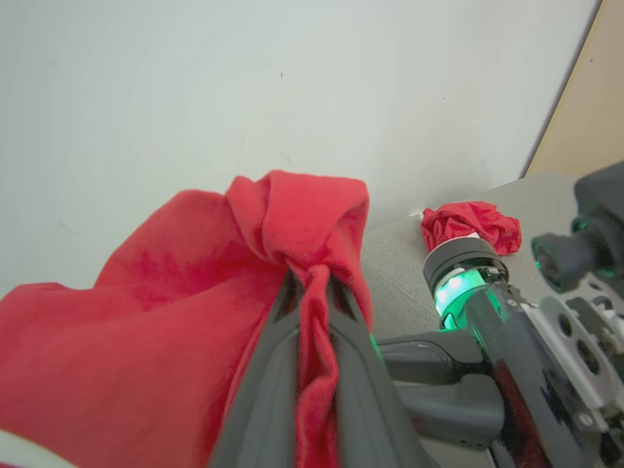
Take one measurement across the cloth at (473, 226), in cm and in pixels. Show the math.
Actual size ~ 16.7 cm
Edge pixels: (421, 224), (520, 229)
Size in pixels = sqrt((520 - 421)**2 + (229 - 224)**2) = 99 px
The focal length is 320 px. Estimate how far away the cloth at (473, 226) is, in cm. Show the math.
Depth = focal length * actual size / size in pixels = 320 * 16.7 / 99 = 54.0 cm
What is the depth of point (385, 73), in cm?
75.8
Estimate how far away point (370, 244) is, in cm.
63.5
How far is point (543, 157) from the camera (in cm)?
132.5
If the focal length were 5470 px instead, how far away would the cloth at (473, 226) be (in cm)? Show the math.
Depth = focal length * actual size / size in pixels = 5470 * 16.7 / 99 = 922.7 cm
